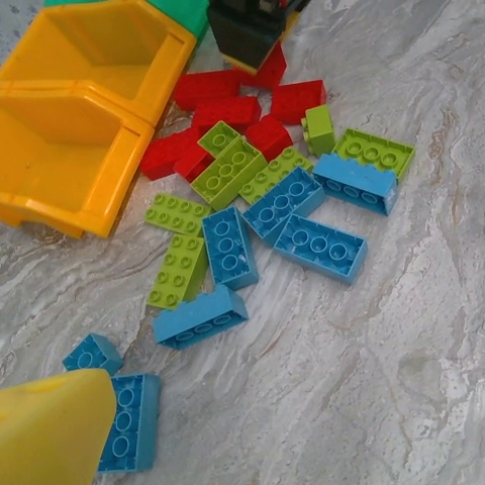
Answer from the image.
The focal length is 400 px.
Tell me whether the jaws would still fall short of the blue brick seen at (x=325, y=250) once pushed 40 cm along their axis. Answer yes or no.
no
How far is the blue brick seen at (x=325, y=250) laterally from where the fingertips are?
right: 1.3 cm
need to line the fingers up with the smaller blue lego seen at (x=215, y=312), which way, left or right?
left
